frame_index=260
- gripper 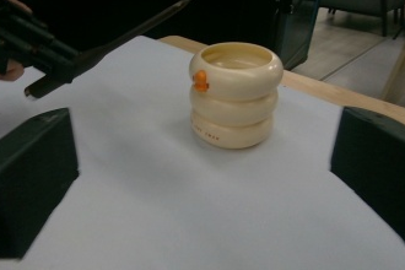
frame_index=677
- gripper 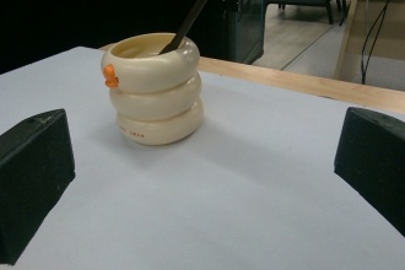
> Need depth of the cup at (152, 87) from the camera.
0.252 m
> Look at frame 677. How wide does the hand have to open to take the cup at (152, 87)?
0.095 m
